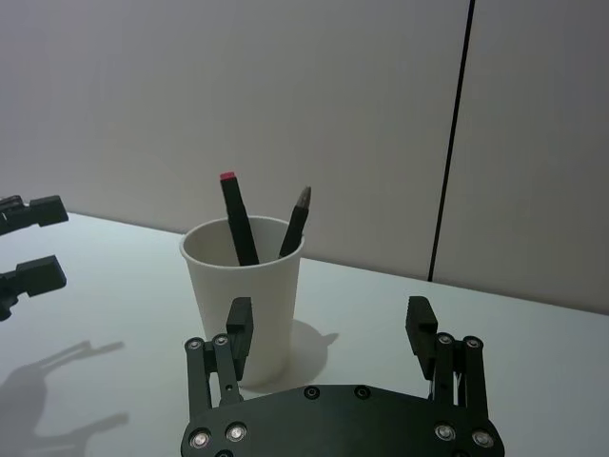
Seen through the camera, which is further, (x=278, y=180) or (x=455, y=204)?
(x=278, y=180)

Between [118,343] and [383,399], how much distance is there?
0.295 meters

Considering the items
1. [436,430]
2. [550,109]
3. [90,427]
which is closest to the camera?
[436,430]

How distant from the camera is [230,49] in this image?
1.377ft

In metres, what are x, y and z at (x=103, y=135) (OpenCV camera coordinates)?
(-0.292, -0.133, 0.533)

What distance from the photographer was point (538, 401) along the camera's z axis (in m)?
0.283

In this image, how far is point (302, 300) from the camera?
0.401m

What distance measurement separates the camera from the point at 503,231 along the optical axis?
1.291 feet

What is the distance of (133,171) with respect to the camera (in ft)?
1.771

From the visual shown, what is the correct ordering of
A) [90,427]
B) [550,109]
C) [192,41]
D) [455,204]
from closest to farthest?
[90,427], [550,109], [455,204], [192,41]

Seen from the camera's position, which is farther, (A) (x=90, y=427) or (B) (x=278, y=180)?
(B) (x=278, y=180)

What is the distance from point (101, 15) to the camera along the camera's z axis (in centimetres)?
46.0

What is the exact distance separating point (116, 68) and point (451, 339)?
517mm

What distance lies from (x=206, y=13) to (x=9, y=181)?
0.494 m

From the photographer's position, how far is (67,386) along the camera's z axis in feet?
0.946

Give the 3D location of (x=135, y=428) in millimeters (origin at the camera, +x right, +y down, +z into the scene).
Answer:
(-118, 139, 256)

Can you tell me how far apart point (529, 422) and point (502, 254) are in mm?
184

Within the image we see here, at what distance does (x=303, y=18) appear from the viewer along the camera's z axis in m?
0.381

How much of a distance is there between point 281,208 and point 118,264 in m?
0.214

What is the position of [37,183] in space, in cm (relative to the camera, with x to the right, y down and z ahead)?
(-45.1, -7.6, 62.2)

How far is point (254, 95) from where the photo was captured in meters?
0.431

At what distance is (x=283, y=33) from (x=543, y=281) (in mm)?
384

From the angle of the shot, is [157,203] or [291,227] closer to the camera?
[291,227]
